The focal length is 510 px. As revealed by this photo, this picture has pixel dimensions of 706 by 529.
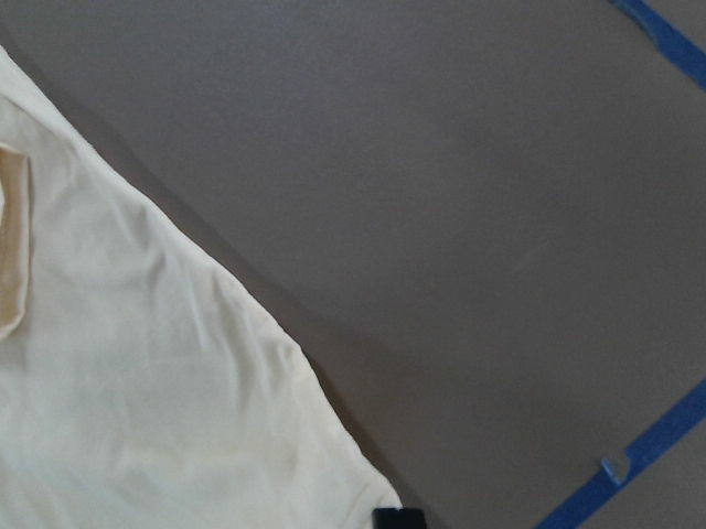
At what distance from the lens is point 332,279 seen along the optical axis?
213 mm

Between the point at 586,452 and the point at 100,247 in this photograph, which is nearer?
the point at 586,452

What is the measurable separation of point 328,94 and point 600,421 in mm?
168

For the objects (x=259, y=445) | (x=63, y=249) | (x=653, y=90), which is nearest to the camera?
(x=653, y=90)

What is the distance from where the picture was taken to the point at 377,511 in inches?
5.81

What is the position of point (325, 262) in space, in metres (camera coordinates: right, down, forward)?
(-0.012, 0.000, 0.213)

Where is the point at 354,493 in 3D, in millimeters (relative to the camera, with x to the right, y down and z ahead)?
(0, 85, 187)

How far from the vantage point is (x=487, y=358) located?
20.0 cm

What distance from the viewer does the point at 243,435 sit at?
217 millimetres

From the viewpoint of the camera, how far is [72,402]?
23.2 cm

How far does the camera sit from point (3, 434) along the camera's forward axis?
238mm

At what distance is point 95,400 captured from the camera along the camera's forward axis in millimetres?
230

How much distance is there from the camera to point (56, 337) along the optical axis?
0.235 metres

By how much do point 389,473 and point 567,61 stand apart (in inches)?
6.95

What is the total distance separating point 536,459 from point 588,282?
70 millimetres

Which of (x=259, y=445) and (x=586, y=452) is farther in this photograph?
(x=259, y=445)

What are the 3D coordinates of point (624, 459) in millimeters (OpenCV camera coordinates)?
(101, 73, 189)

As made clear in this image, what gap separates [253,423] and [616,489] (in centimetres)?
14.4

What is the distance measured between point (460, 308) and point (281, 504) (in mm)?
110

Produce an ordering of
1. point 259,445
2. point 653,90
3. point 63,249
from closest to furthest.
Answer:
point 653,90 < point 259,445 < point 63,249

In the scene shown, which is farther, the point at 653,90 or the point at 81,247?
the point at 81,247

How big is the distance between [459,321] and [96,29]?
211 mm

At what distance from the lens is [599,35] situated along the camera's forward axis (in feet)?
0.634
